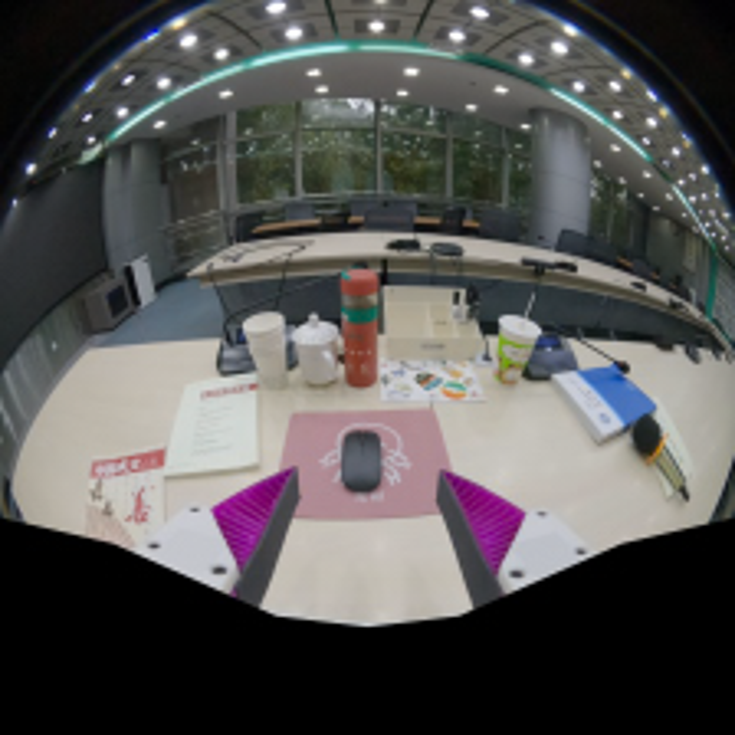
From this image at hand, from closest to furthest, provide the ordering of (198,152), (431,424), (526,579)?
1. (526,579)
2. (431,424)
3. (198,152)

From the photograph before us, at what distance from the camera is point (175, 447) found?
0.412 m

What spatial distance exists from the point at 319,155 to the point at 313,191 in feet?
2.279

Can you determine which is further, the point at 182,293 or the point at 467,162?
the point at 467,162

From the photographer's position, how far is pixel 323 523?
1.103 feet

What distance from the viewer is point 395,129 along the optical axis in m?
3.690

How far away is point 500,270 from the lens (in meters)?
1.565

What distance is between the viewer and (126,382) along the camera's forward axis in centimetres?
58.2

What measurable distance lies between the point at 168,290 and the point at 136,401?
14.430 feet

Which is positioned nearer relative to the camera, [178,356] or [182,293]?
[178,356]

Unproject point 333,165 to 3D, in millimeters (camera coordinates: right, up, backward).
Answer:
(-595, 3417, -3984)

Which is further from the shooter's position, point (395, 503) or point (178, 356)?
point (178, 356)

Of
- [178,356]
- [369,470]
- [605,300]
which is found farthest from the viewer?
[605,300]

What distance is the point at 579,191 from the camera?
250.2 centimetres

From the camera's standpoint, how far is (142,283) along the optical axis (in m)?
3.106

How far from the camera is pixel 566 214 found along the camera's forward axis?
9.172 ft

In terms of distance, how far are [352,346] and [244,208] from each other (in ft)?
16.206

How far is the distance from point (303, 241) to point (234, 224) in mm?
2778

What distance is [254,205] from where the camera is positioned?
13.432 feet

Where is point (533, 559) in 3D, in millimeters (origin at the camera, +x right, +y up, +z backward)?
(54, -63, -65)

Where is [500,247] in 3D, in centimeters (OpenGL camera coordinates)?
(102.6, 92.2, -192.3)

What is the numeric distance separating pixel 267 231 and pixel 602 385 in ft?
11.468

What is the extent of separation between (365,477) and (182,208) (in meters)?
5.679
